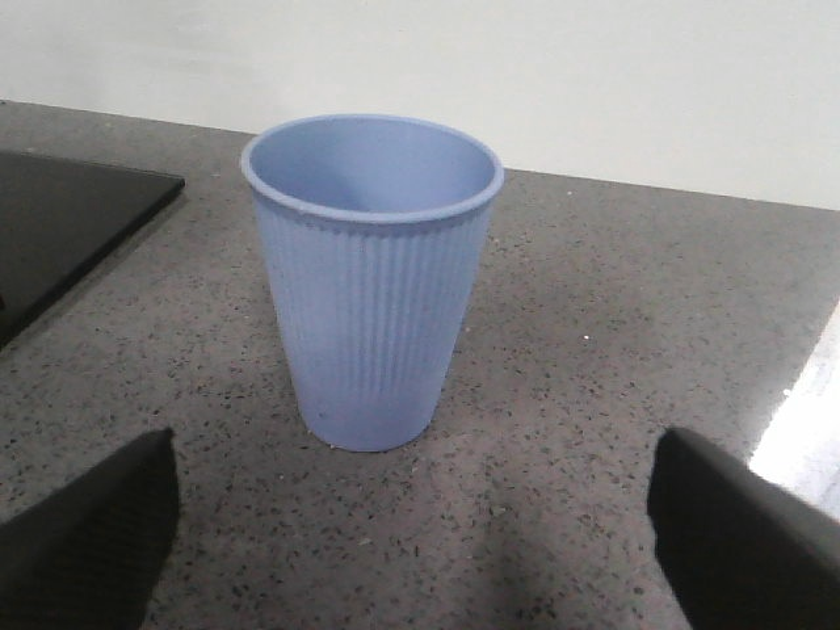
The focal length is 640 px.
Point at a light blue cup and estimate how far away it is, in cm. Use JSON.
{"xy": [348, 269], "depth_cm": 18.2}
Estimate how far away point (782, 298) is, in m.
0.360
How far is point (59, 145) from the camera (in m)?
0.456
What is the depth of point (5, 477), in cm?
22.4
